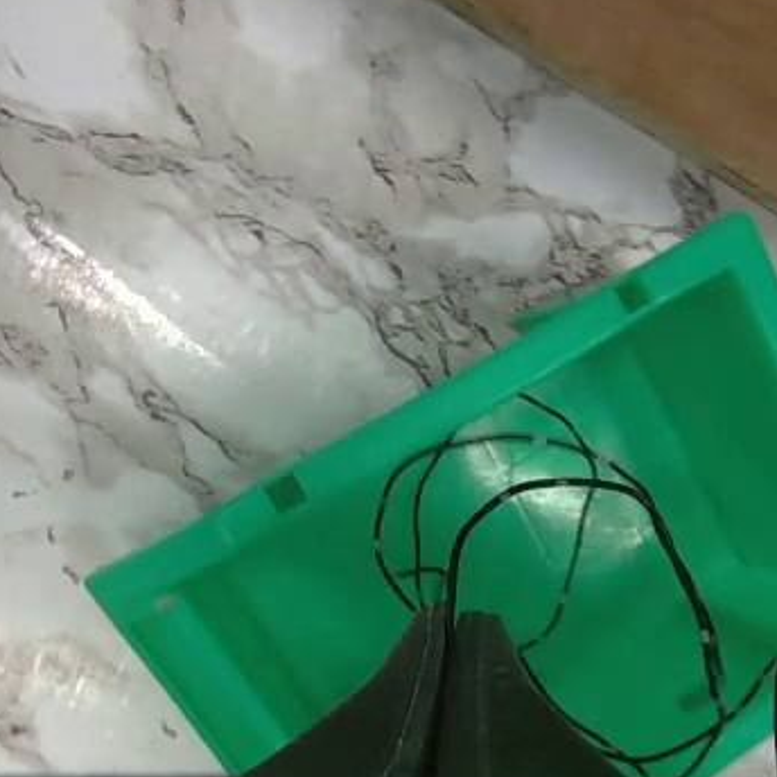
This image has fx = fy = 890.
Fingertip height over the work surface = 0.127 metres
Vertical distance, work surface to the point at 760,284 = 0.080 metres
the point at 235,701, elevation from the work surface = 0.044 metres
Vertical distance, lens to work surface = 0.269 metres
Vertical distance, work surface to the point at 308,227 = 0.000 metres
